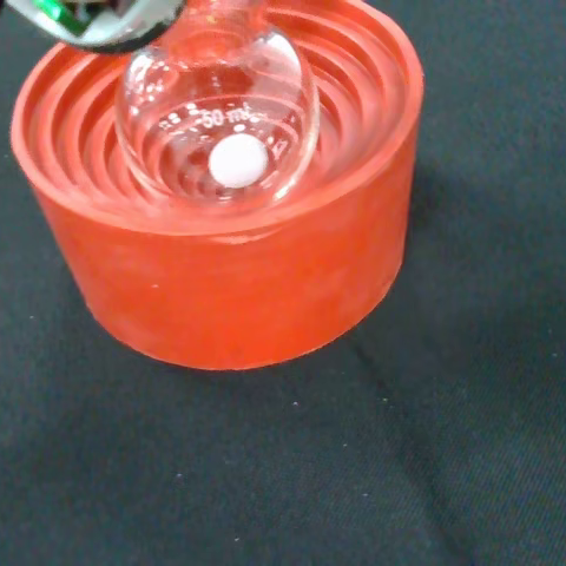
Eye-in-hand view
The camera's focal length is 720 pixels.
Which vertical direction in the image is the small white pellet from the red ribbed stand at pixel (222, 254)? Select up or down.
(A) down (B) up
B
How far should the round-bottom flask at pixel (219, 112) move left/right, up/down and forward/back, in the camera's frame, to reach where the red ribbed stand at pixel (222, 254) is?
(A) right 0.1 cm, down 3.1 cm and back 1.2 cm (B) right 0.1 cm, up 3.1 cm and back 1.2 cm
A
